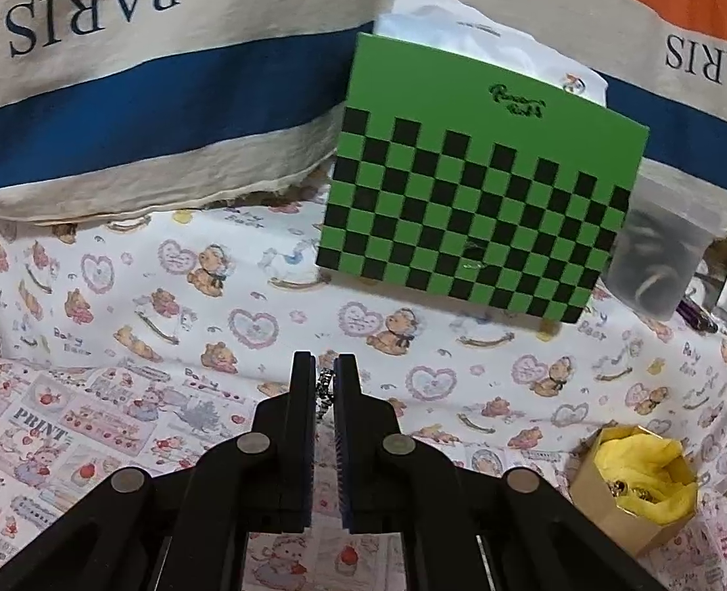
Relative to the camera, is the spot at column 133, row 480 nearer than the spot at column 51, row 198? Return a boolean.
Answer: True
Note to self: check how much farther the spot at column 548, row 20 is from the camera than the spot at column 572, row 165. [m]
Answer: Roughly 0.049 m
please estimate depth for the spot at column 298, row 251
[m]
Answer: Roughly 0.252 m
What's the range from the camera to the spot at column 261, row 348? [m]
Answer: Roughly 0.279 m
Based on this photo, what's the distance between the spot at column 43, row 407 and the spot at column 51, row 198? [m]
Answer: Roughly 0.159 m
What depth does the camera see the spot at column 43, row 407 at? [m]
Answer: Roughly 0.227 m
